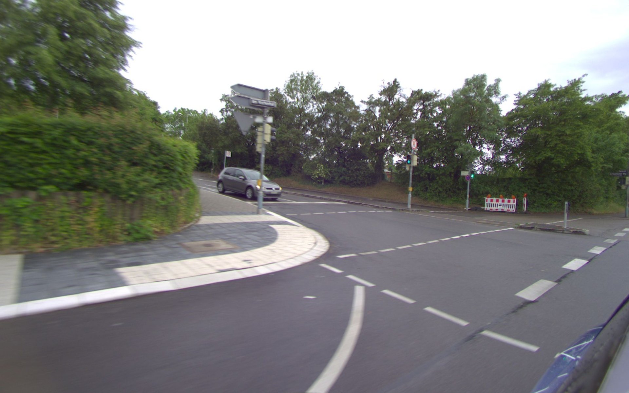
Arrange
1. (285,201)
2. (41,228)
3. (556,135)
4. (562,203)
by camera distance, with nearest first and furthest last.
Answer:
(41,228) → (285,201) → (556,135) → (562,203)

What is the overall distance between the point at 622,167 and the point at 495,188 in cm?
1529

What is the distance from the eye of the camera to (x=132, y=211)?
691 centimetres

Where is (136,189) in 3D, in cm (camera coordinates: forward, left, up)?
(686, 367, 6)

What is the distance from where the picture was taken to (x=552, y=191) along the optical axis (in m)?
25.2

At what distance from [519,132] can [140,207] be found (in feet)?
89.9

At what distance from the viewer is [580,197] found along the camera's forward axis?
25580mm

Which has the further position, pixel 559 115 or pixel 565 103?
pixel 559 115

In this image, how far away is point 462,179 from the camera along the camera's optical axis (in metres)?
27.0

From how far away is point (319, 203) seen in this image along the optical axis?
16980 millimetres

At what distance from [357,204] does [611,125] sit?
2780 cm

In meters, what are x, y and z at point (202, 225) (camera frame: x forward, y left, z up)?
(8.54, 2.83, -0.82)

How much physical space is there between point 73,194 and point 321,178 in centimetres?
2873

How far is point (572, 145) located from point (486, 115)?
240 inches

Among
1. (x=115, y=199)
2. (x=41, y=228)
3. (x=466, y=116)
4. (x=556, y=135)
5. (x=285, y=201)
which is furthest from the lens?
(x=466, y=116)

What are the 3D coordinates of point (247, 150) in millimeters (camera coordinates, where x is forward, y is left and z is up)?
(37974, 7384, 4717)

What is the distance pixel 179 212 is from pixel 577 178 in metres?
29.6

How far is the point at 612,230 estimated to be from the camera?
14.1m

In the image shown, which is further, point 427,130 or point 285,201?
point 427,130

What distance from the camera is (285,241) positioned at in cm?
722

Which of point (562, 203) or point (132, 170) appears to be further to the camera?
point (562, 203)

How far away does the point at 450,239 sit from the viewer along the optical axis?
9.08 meters

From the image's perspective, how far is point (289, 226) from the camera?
922 centimetres
